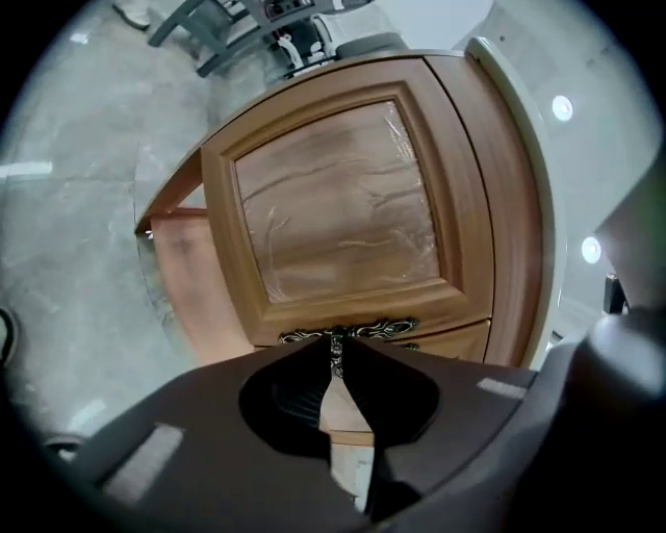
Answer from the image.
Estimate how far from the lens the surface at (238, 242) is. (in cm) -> 15.6
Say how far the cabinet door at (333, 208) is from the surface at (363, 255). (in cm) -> 5.0
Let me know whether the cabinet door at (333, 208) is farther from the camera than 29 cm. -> no
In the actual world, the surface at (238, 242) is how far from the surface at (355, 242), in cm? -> 12.5
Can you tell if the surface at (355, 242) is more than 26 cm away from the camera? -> no
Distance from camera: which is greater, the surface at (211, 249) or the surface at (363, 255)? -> surface at (211, 249)
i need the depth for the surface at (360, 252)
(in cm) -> 13.8
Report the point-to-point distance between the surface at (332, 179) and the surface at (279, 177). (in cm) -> 5.5
